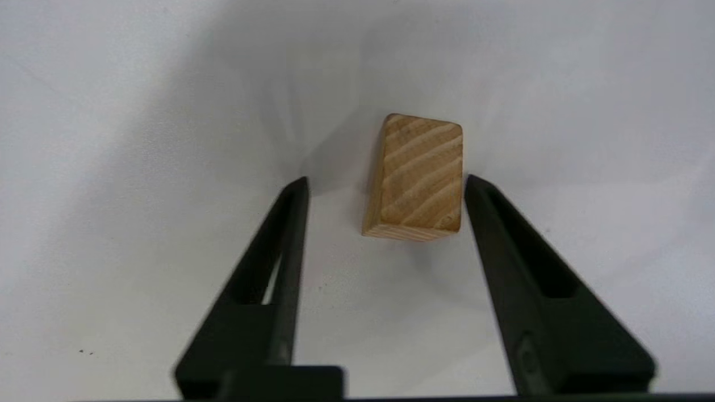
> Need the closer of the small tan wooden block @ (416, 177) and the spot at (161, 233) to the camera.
small tan wooden block @ (416, 177)
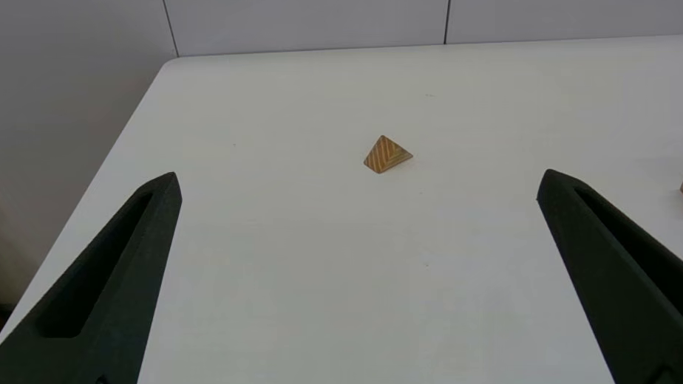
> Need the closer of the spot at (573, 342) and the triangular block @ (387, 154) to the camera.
spot at (573, 342)
